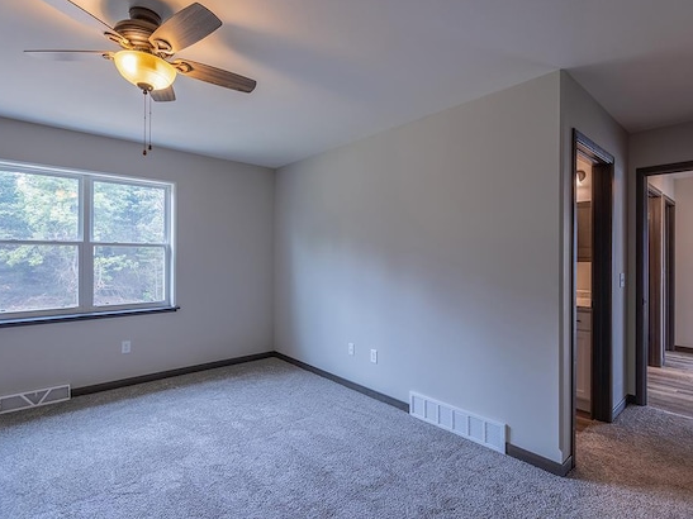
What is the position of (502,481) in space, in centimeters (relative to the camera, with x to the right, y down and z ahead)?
(91, 129, 223)

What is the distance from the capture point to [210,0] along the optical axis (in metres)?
1.74

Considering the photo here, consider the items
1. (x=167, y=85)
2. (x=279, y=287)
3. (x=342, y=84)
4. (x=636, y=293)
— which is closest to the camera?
(x=167, y=85)

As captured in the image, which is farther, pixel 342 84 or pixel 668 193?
pixel 668 193

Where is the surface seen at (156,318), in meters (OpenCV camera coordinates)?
(-2.01, 0.62, 4.08)

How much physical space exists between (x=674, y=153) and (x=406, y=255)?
2.41m

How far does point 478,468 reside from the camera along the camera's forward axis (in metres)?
2.37

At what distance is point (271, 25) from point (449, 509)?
8.61 ft

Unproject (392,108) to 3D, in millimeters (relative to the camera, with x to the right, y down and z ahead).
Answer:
(354, -1172, 2975)

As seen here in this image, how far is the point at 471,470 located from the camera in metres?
2.36

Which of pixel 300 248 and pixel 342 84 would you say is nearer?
pixel 342 84

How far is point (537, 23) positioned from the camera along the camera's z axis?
1.87 metres

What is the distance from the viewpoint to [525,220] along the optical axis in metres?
2.49

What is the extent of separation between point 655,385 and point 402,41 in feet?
13.9

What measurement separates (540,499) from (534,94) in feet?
7.81

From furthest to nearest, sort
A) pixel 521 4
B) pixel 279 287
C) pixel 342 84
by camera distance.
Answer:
pixel 279 287, pixel 342 84, pixel 521 4

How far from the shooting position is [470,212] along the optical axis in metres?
2.81

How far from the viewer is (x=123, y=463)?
2.42 meters

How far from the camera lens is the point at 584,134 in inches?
102

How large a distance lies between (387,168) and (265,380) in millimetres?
2499

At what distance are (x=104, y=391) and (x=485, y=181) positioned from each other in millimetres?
3905

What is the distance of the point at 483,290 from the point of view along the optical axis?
2731mm

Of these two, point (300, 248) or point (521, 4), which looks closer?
point (521, 4)
